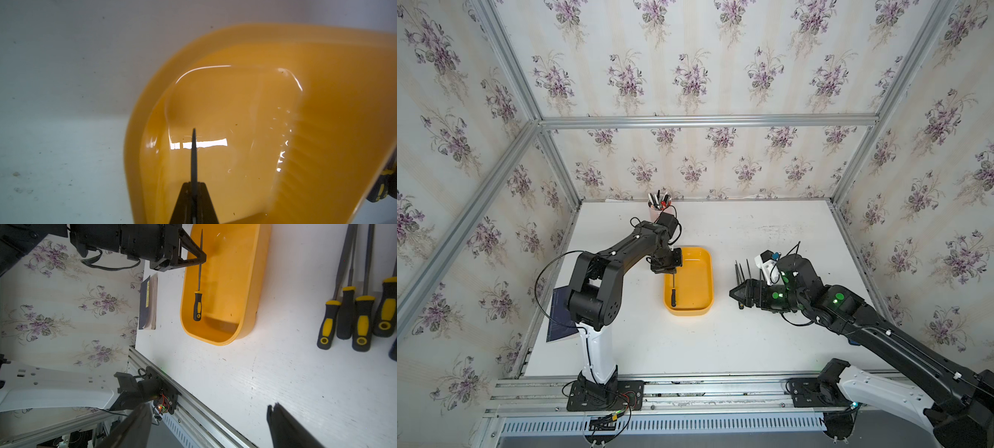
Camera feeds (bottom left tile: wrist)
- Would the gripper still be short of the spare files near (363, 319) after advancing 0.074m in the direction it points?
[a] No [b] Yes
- [b] Yes
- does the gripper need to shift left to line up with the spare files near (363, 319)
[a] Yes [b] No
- [b] No
